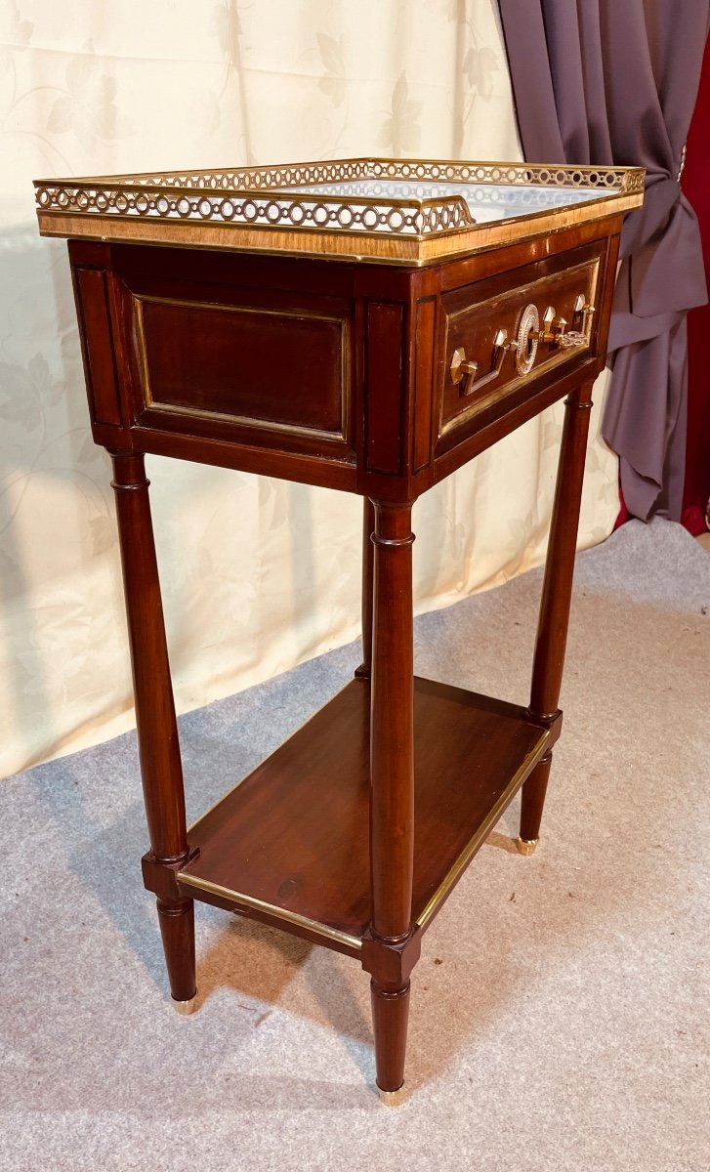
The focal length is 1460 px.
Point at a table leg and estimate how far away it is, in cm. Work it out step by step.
Pixel: (394, 778)
Opposite edges: (389, 1088), (394, 506)
Size in the image = √((394 − 389)² + (1088 − 506)²) = 582 px
Actual size ≈ 47.9 cm
Depth = focal length × actual size ÷ size in the image = 1460 × 47.9 ÷ 582 = 120.2 cm
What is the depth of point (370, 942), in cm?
128.9
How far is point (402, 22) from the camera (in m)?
1.810
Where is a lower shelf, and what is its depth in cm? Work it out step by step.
Pixel: (326, 811)
Opposite edges: (186, 892), (540, 723)
Size in the image = √((540 − 186)² + (892 − 723)²) = 392 px
Actual size ≈ 39.9 cm
Depth = focal length × actual size ÷ size in the image = 1460 × 39.9 ÷ 392 = 148.6 cm
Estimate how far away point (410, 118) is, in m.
1.878
